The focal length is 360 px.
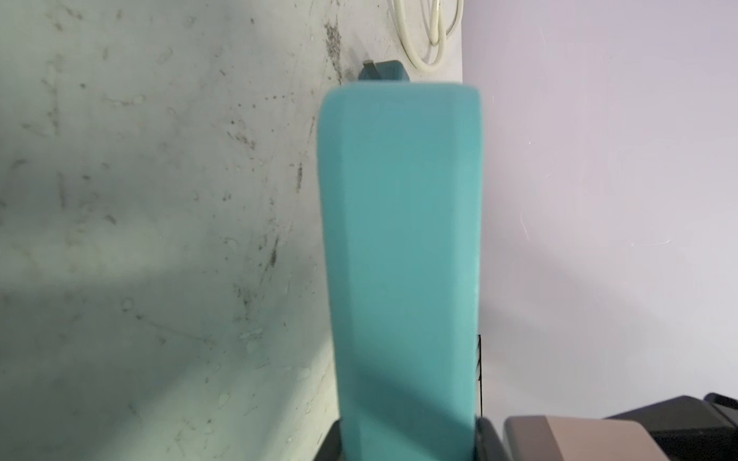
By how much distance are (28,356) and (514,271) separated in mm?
583

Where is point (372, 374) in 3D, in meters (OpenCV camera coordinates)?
(0.001, 0.027, 0.072)

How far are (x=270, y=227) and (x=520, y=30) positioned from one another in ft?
1.726

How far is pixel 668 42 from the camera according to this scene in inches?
17.55

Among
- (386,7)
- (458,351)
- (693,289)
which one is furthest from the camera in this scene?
(693,289)

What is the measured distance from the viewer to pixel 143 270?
4.12 inches

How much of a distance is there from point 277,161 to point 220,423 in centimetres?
9.1

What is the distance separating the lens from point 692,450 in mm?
115

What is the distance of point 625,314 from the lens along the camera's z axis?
523 millimetres

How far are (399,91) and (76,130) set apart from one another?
3.05 inches

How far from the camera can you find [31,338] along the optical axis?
3.32 inches

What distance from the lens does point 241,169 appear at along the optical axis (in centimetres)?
13.5

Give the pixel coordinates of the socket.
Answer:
[404,254]

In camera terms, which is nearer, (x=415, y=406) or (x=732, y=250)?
(x=415, y=406)

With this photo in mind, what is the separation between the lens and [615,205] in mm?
502

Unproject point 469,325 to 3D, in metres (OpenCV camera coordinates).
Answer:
(0.020, 0.018, 0.069)

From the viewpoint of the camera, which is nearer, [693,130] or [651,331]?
[693,130]

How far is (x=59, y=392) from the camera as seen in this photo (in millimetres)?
88

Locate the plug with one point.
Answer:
(390,71)
